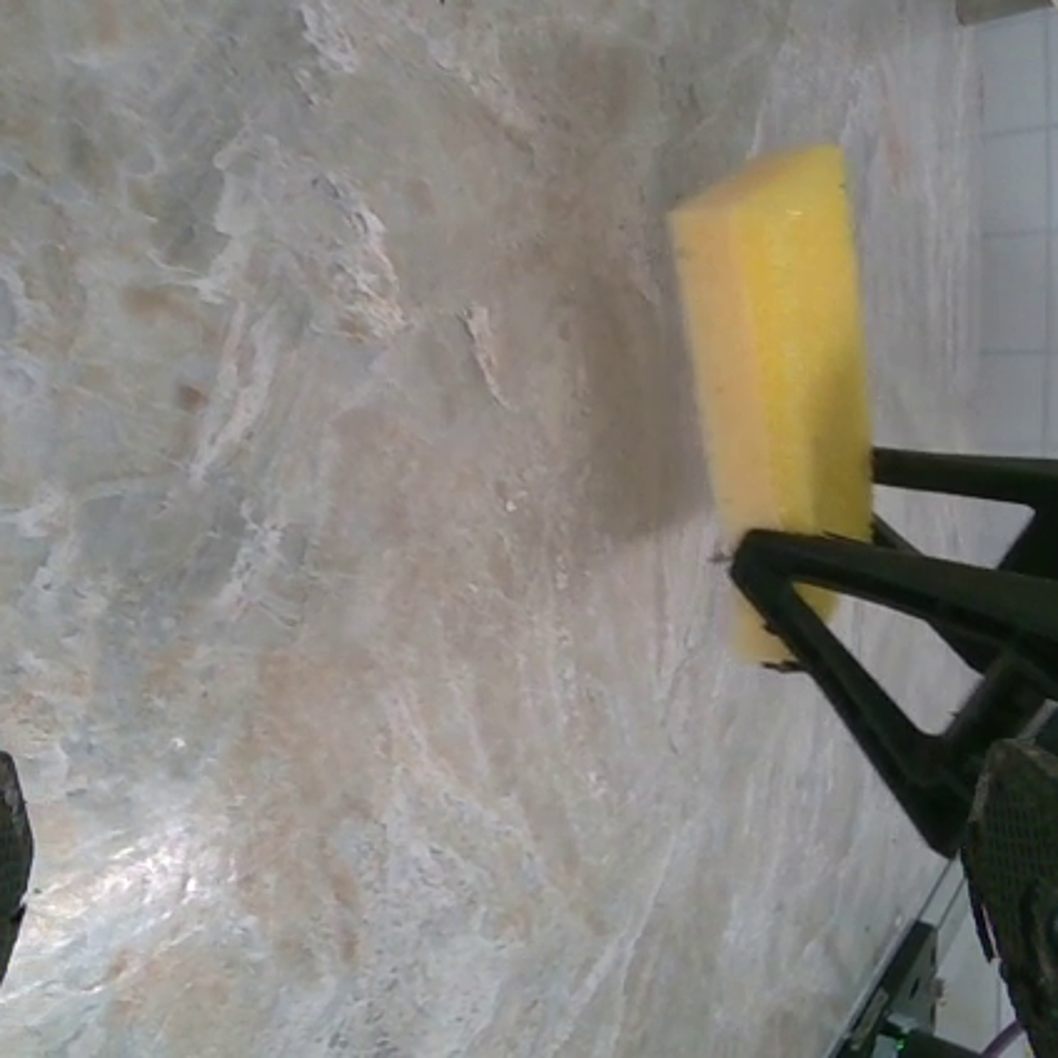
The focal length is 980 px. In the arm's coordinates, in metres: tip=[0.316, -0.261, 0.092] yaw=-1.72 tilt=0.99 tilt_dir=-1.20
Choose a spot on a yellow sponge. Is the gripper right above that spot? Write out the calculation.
Yellow sponge: pixel (767, 265)
Going straight down, the gripper lands at: (49, 670)
Error right in the image ≈ 0.128 m
Error up in the image ≈ 0.068 m
Image right, in the arm's axes = (cos(yaw), sin(yaw)) = (cos(-1.72), sin(-1.72)) = (-0.149, -0.989)
Image up, in the arm's axes = (-sin(yaw), cos(yaw)) = (0.989, -0.149)
Move = error right × image right + error up × image up = 0.128 × (-0.149, -0.989) + 0.068 × (0.989, -0.149) = (0.048, -0.137) m
Goal = tip + move = (0.316, -0.261) + (0.048, -0.137) = (0.364, -0.398) m
Length of the move = √(0.048² + (-0.137)²) = 0.145 m
Lined up (within 0.02 m)? 0.145 ≥ 0.02, so no
